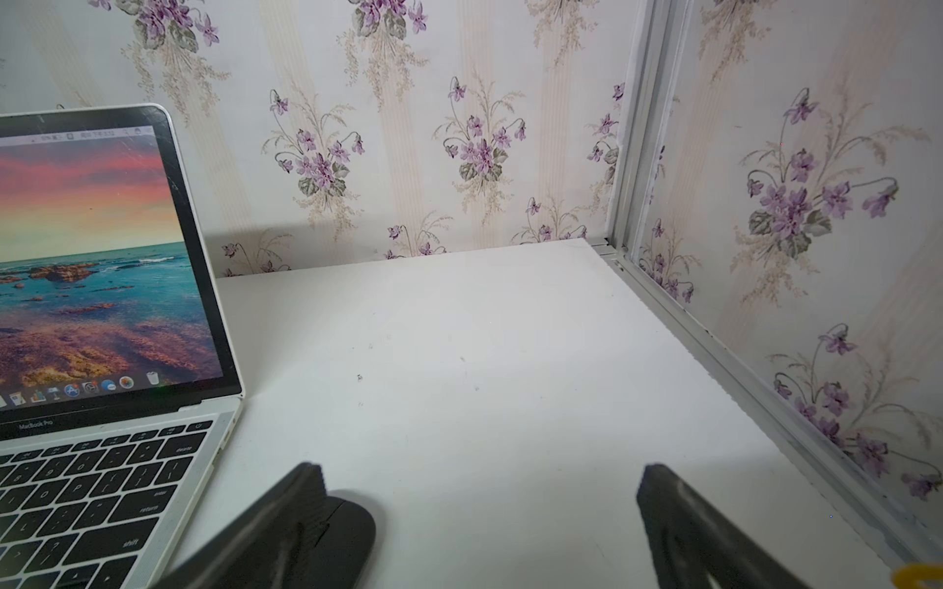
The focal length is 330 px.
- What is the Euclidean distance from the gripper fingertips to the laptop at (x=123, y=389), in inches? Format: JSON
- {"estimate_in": 12.6}
